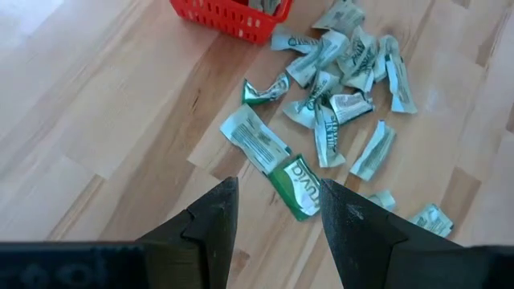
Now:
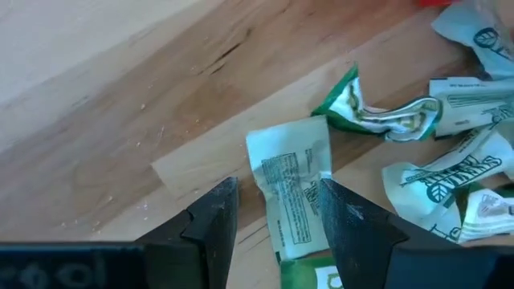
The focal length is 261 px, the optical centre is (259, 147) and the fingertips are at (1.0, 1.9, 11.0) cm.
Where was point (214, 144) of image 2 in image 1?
[209, 139]
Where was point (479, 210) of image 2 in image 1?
[338, 104]
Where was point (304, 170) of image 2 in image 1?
[251, 129]
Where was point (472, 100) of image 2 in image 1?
[305, 65]
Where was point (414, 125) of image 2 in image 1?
[281, 86]
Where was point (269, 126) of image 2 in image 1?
[226, 118]
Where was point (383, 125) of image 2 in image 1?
[270, 93]
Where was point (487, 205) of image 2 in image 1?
[340, 101]
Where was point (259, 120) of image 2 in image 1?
[222, 120]
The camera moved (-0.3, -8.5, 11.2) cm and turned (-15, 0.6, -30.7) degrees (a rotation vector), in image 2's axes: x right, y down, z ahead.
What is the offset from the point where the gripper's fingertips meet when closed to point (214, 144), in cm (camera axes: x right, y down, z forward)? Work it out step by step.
In image 1: (209, 139)
Lens distortion: small
Corrected for the turn = (209, 139) rotated by (15, -0.6, 30.7) degrees = (234, 44)
Shift in y = 44 − 144 = -100 px
Pixels from centre = 44 − 147 = -103 px
Depth = (focal length × move down − pixels from centre × move ahead) / shift = (261 × (-8.5) − (-103) × 11.2) / (-100) = (-2218.5 − (-1153.6)) / (-100) = -1064.9 / (-100) = 10.6 cm
Right of the camera = (x − centre x) × depth / focal length = (214 − 259) × 10.6 / 261 = -1.8 cm
Down from the camera = (y − centre y) × depth / focal length = (144 − 147) × 10.6 / 261 = -0.1 cm
From the fingertips = (right, down, depth) − fingertips = (-1.8, -0.1, 10.6) − (1.0, 1.9, 11.0) = (-2.8, -2.0, -0.4) cm
If I closed now, would that point be between the fingertips? no
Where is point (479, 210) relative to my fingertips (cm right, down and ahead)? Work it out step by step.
In image 1: (338, 104)
Lens distortion: small
Corrected for the turn = (338, 104) rotated by (15, -0.6, 30.7) degrees = (369, 83)
Shift in y = 83 − 210 = -127 px
Pixels from centre = 83 − 147 = -64 px
Depth = (focal length × move down − pixels from centre × move ahead) / shift = (261 × (-8.5) − (-64) × 11.2) / (-127) = (-2218.5 − (-716.8)) / (-127) = -1501.7 / (-127) = 11.8 cm
Right of the camera ≈ 10.1 cm
Down from the camera ≈ 2.9 cm
From the fingertips = (right, down, depth) − fingertips = (10.1, 2.9, 11.8) − (1.0, 1.9, 11.0) = (9.1, 1.0, 0.8) cm
If I closed now, would that point be between the fingertips? no
